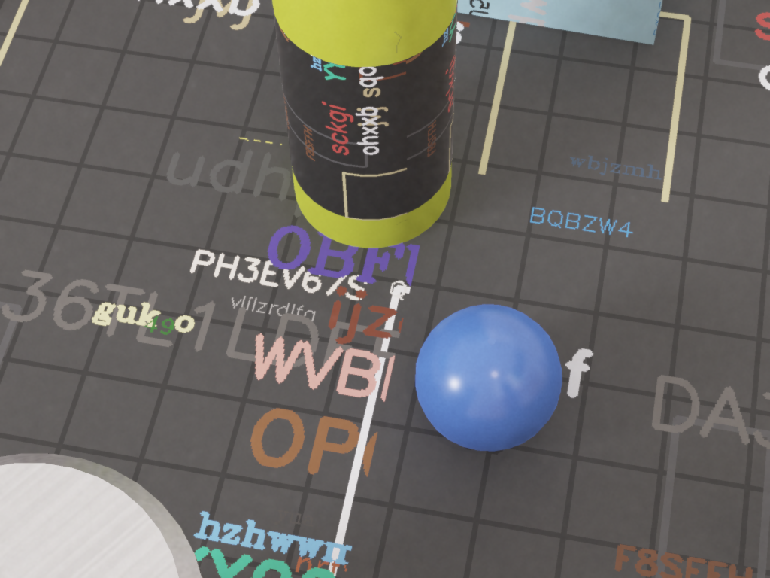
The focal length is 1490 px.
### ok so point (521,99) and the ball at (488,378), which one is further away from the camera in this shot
Point (521,99) is deeper.

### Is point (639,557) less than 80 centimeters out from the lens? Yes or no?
yes

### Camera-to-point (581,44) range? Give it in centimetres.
Roughly 49.4 centimeters.

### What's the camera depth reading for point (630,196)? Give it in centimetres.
Somewhere near 46.2 centimeters.

